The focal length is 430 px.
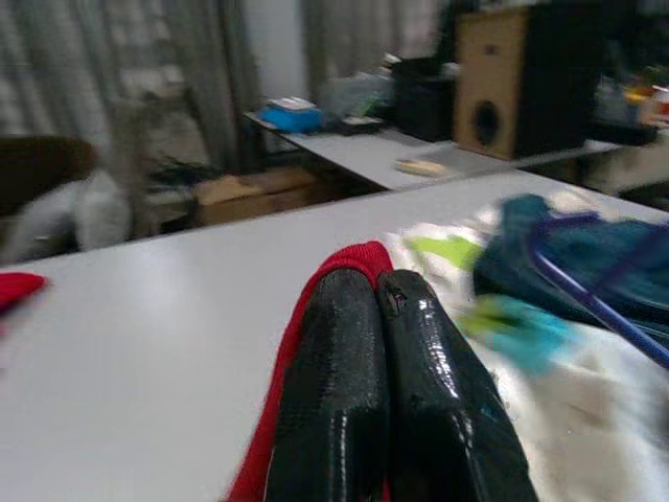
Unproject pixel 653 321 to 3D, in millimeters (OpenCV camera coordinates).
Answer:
(200, 45, 268)

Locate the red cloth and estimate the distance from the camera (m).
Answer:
(366, 255), 0.099 m

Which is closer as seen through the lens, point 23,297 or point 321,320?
point 321,320

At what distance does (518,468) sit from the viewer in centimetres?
5.8

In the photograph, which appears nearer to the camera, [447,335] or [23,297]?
[447,335]

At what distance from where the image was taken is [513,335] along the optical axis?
0.976 ft

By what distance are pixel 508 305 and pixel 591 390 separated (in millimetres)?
86

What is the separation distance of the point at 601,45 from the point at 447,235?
756mm

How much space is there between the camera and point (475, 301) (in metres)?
0.379

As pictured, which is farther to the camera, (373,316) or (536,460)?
(536,460)

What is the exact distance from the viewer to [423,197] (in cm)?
84.1

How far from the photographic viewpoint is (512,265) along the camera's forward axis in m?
0.316

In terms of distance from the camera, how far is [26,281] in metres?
0.564

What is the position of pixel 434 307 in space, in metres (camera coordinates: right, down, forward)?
(0.017, 0.010, 0.074)

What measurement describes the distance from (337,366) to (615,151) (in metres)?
1.315

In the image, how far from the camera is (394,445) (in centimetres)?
6.2

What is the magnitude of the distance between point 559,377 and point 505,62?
910mm

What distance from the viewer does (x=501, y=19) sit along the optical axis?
3.131 feet
